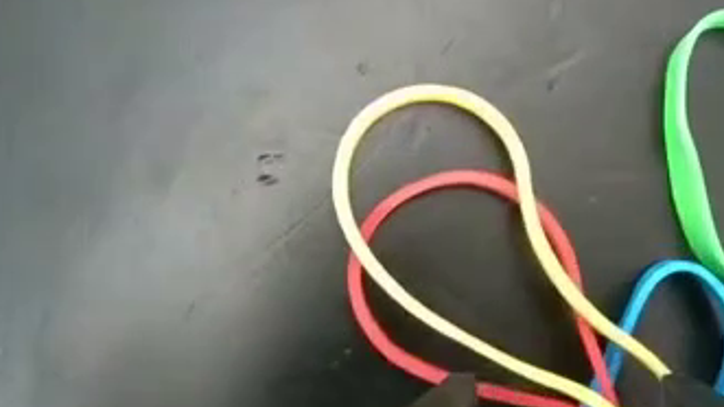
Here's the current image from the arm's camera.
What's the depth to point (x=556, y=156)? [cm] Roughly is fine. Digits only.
12
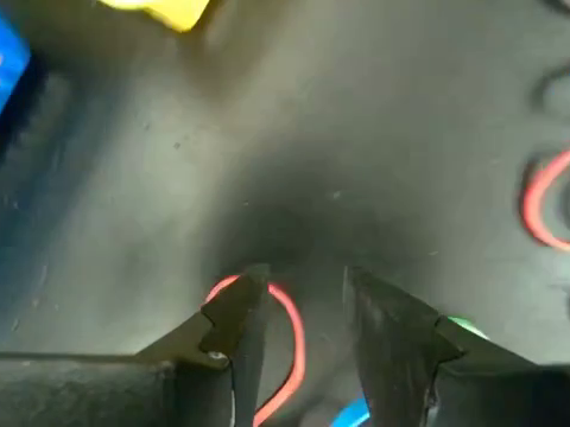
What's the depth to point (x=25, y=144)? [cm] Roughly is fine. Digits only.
12
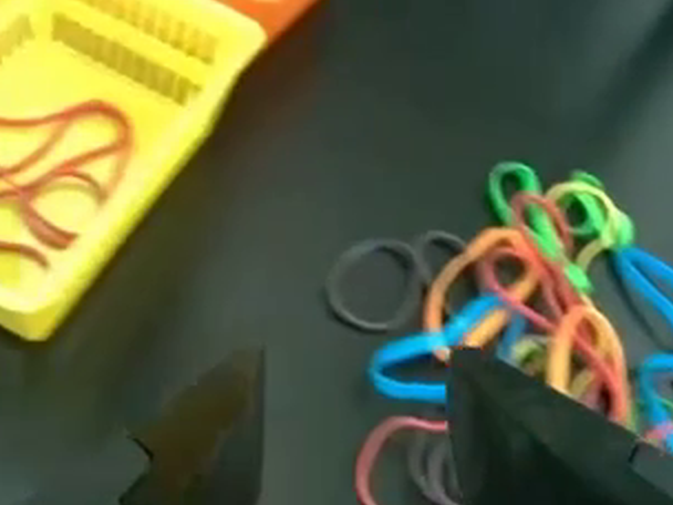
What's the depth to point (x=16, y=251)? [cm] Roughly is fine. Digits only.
26
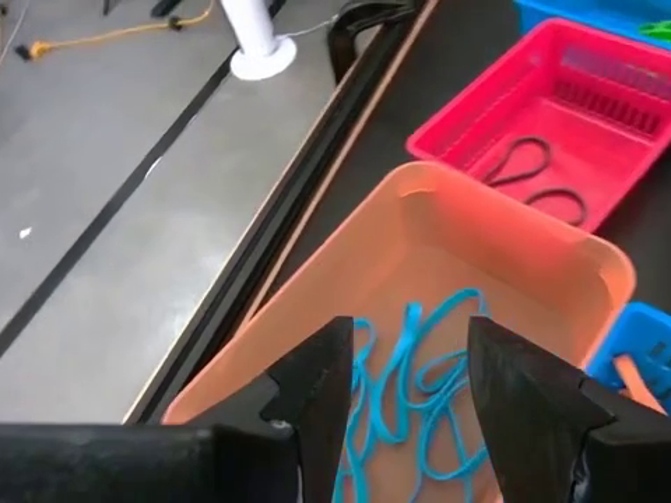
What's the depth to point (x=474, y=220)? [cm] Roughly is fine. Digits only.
24
